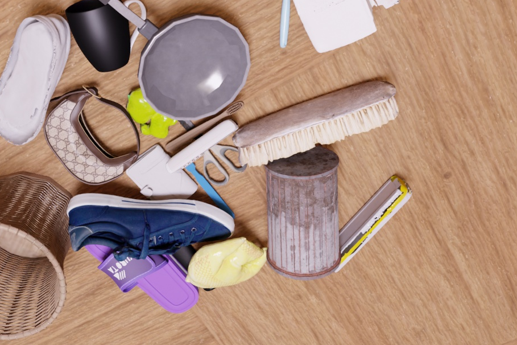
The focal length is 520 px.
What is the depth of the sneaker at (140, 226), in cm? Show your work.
Opposite edges: (68, 222), (233, 233)
Physical size parallel to the image plane ≈ 28.0 cm
Size in the image = sqrt((233 - 68)^2 + (233 - 222)^2) = 165 px
Depth = focal length * physical size / size in the image = 520 * 28.0 / 165 = 88.2 cm
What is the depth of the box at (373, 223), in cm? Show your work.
Opposite edges: (411, 189), (335, 270)
Physical size parallel to the image plane ≈ 20.0 cm
Size in the image = sqrt((411 - 335)^2 + (270 - 189)^2) = 111 px
Depth = focal length * physical size / size in the image = 520 * 20.0 / 111 = 93.7 cm
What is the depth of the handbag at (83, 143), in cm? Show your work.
Opposite edges: (91, 87), (91, 184)
Physical size parallel to the image plane ≈ 16.2 cm
Size in the image = 184 - 87 = 97 px
Depth = focal length * physical size / size in the image = 520 * 16.2 / 97 = 86.8 cm
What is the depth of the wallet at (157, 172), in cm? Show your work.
Opposite edges: (142, 153), (186, 199)
Physical size parallel to the image plane ≈ 11.2 cm
Size in the image = sqrt((186 - 142)^2 + (199 - 153)^2) = 64 px
Depth = focal length * physical size / size in the image = 520 * 11.2 / 64 = 91.0 cm
